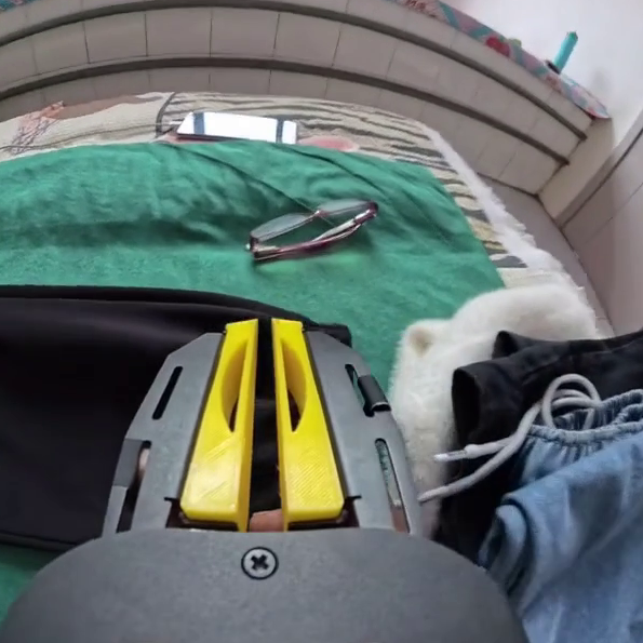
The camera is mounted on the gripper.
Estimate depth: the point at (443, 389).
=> Roughly 0.191 m
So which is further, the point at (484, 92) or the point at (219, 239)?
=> The point at (484, 92)
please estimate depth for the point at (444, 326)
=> Roughly 0.248 m
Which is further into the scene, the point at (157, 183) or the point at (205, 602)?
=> The point at (157, 183)
